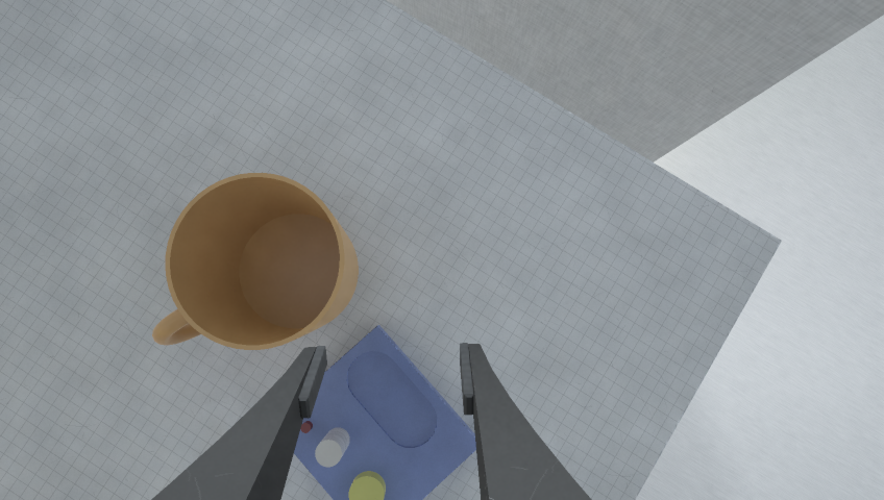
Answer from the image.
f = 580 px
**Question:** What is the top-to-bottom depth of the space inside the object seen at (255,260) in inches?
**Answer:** 4 inches

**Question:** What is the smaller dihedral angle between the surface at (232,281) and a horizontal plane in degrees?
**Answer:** 87°

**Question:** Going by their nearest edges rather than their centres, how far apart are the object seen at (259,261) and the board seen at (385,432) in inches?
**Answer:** 1 inch

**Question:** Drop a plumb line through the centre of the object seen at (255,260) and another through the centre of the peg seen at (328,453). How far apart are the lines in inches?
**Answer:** 5 inches

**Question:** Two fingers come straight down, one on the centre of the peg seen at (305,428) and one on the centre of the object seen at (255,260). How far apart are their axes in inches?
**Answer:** 4 inches

